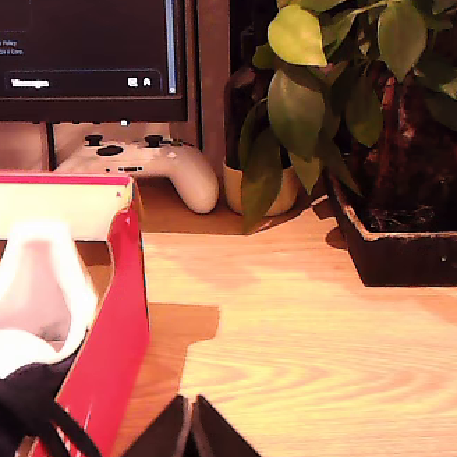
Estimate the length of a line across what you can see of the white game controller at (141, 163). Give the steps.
True span ≈ 13.9 cm
Endpoints: (83, 146), (218, 185)
Apparent span = √((218 - 83)² + (185 - 146)²) = 141 px
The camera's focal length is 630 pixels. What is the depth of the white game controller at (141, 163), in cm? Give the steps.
Distance from the camera = focal length · true span / apparent span = 630 · 13.9 / 141 = 62.1 cm
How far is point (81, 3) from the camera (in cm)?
42.5
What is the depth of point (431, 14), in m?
0.36
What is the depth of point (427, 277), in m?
0.45
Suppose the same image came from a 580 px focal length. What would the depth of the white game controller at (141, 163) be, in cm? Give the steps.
Distance from the camera = focal length · true span / apparent span = 580 · 13.9 / 141 = 57.2 cm
